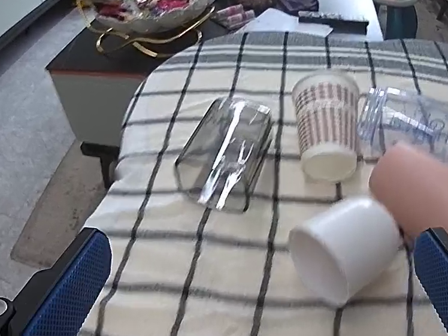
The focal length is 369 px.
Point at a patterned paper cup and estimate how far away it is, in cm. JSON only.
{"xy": [326, 124], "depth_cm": 33.2}
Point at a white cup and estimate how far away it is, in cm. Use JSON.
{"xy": [347, 249], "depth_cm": 22.9}
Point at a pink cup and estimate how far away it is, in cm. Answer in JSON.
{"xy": [437, 195], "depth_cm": 26.2}
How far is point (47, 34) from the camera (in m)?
1.675
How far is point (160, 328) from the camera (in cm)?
24.2
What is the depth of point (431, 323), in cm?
23.9
